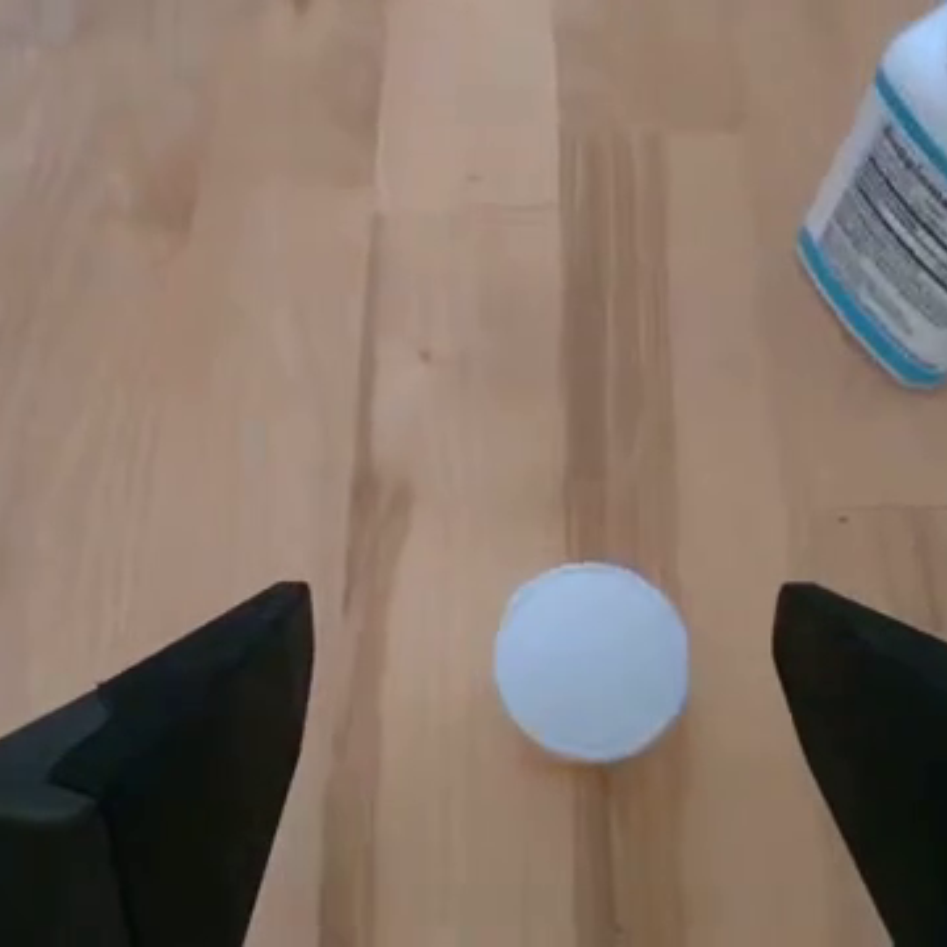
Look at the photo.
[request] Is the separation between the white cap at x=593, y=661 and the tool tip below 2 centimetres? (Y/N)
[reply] Y
